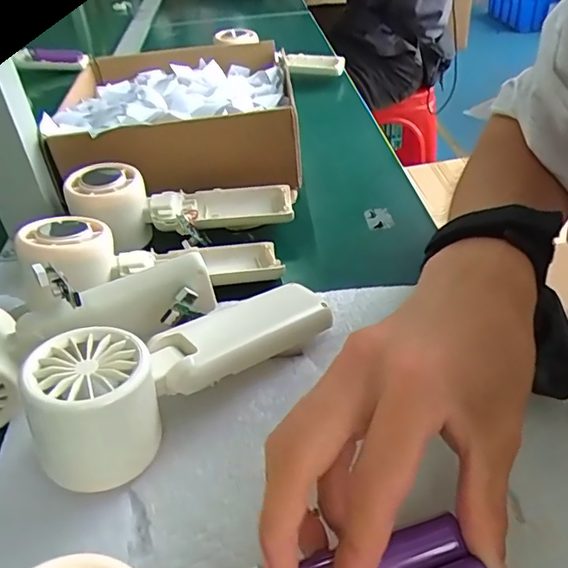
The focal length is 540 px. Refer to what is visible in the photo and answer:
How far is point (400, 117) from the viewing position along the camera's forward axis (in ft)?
4.755

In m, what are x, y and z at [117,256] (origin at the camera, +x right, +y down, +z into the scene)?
(-0.108, -0.018, 0.353)

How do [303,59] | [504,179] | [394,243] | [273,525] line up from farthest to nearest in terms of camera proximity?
[303,59] > [394,243] > [504,179] > [273,525]

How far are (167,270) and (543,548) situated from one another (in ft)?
0.726

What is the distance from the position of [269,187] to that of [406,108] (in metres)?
1.132

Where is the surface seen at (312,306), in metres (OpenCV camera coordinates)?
(0.017, 0.014, 0.323)

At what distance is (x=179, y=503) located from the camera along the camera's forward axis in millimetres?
244

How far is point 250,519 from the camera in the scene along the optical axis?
23.6cm

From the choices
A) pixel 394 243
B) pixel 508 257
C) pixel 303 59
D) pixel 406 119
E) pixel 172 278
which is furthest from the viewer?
pixel 406 119

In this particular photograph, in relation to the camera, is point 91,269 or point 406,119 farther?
point 406,119

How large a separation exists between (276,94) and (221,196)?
12.7 cm

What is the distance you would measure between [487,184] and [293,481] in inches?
9.45

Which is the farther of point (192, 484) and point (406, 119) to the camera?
point (406, 119)

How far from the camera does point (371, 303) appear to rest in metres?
0.338

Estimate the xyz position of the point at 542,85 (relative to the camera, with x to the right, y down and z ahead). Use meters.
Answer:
(0.143, -0.110, 0.299)

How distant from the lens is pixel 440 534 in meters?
0.199

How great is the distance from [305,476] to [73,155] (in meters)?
0.338

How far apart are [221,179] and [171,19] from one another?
753 millimetres

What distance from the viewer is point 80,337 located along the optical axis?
25.3cm

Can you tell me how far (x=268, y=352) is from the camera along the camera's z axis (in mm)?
289

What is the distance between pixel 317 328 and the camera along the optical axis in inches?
12.21

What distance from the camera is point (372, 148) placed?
54.6 centimetres

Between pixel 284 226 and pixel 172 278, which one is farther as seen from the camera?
pixel 284 226
